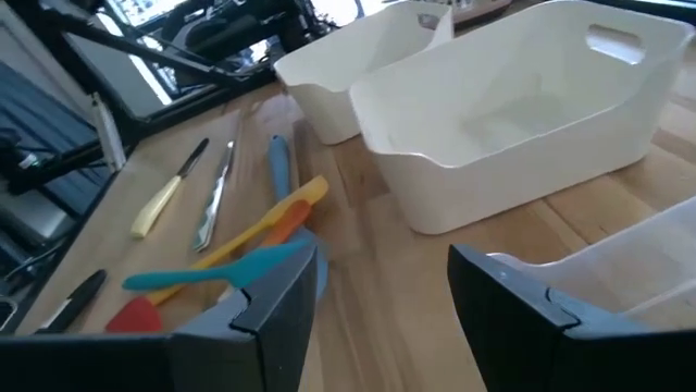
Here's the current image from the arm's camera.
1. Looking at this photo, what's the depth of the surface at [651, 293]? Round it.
18 centimetres.
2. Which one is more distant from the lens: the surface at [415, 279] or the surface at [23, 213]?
The surface at [23, 213].
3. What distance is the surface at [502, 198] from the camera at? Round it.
24 centimetres.
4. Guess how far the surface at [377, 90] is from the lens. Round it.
33 centimetres.
